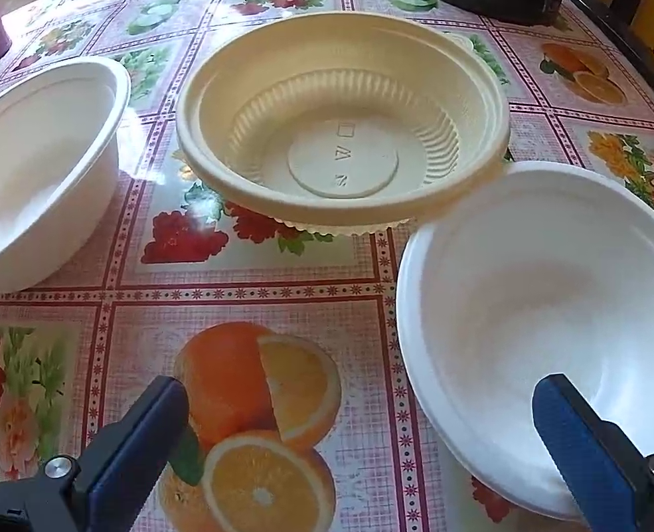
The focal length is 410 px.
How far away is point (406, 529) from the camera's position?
0.391 ft

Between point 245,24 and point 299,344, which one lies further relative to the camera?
point 245,24

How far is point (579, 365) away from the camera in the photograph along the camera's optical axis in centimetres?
14.4

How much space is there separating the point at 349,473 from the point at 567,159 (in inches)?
8.06

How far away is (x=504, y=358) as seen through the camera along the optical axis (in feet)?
0.487

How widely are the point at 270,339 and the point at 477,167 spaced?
3.97 inches

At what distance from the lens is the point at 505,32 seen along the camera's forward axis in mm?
287

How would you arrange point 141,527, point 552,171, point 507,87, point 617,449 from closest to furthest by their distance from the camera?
point 617,449 < point 141,527 < point 552,171 < point 507,87

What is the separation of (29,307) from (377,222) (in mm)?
172

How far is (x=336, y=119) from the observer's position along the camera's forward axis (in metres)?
0.214

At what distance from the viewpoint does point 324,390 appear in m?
0.147

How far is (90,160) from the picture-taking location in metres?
0.133

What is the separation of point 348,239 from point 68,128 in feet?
0.584

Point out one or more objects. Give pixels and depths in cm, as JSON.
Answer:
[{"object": "table", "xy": [274, 302], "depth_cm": 16.5}, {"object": "ribbed cream plastic bowl", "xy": [344, 132], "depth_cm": 21.0}, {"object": "round white foam bowl", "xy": [558, 327], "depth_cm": 15.4}]

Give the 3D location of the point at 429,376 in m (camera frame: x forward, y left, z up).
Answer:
(0.103, -0.027, -0.029)

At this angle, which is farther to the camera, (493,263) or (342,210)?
(493,263)

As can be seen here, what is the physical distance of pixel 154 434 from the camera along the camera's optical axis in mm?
92

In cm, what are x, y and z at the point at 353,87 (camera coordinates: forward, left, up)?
(21.6, -1.4, 10.1)
